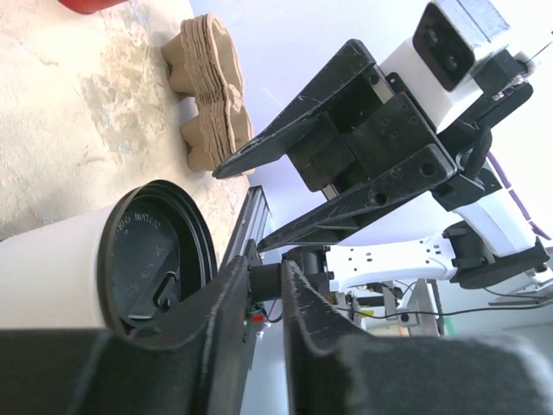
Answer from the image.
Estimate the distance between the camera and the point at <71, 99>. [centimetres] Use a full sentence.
Seen from the camera, the point at <71, 99> lies at a depth of 27.6 cm.
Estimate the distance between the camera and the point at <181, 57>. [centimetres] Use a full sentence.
Seen from the camera, the point at <181, 57> lies at a depth of 43.8 cm.
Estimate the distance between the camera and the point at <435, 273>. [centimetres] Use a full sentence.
Seen from the camera, the point at <435, 273> lies at a depth of 51.6 cm.
